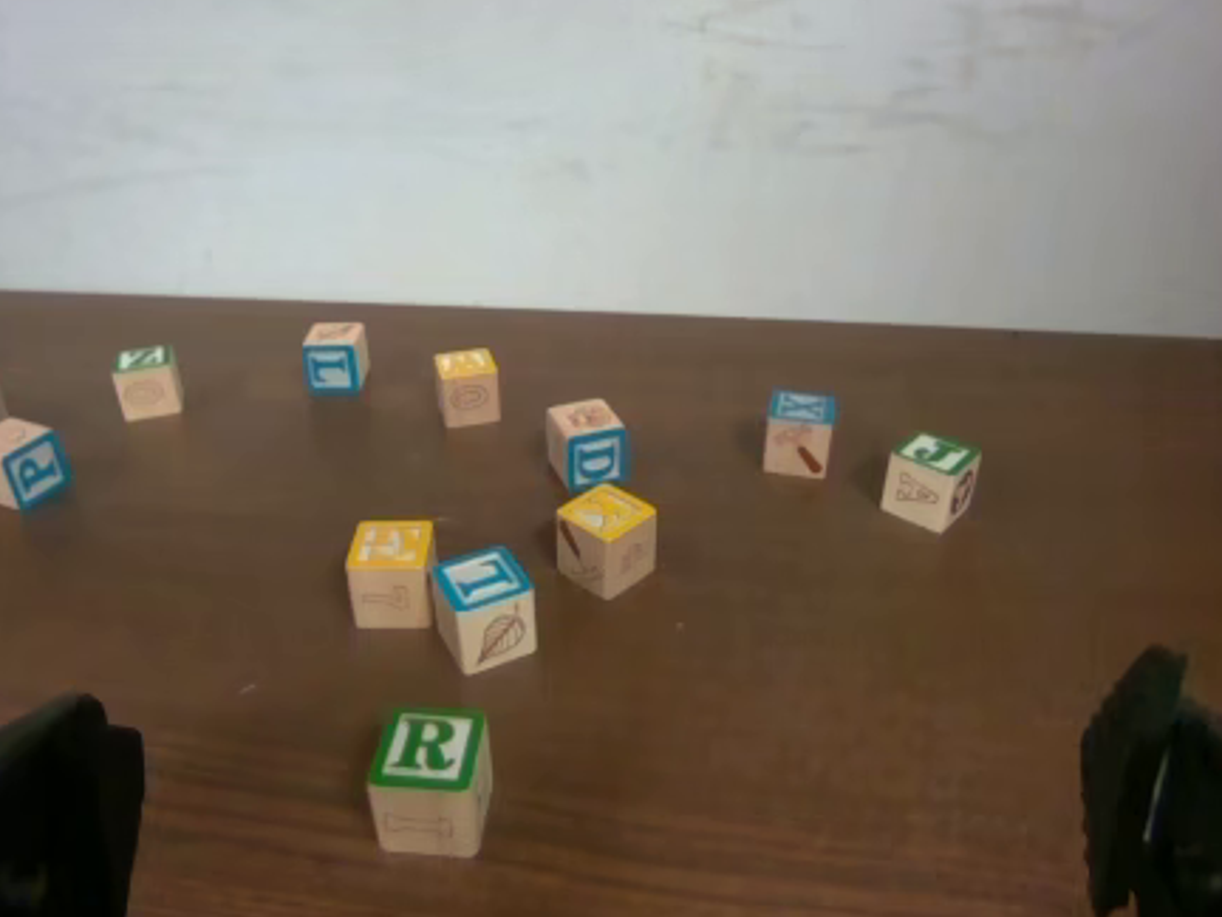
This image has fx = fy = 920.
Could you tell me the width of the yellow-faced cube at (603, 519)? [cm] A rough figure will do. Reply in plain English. Maybe 4 centimetres.
